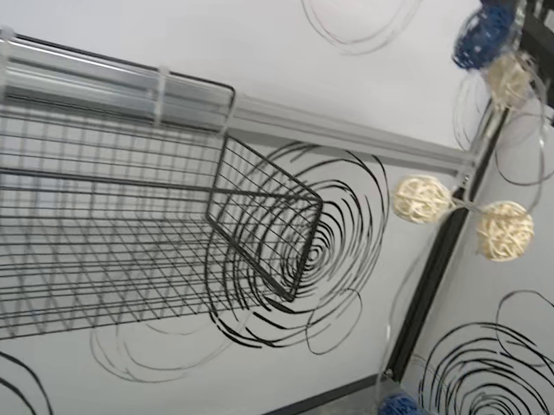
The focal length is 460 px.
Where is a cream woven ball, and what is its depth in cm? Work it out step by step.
Location: (504, 229)
Endpoints: (476, 231), (533, 231)
Apparent size = 533 − 476 = 57 px
Physical size ≈ 3.0 cm
Depth = focal length × physical size / apparent size = 460 × 3.0 / 57 = 24.2 cm
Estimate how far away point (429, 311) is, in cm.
90.8
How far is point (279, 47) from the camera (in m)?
0.49
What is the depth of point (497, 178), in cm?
82.0
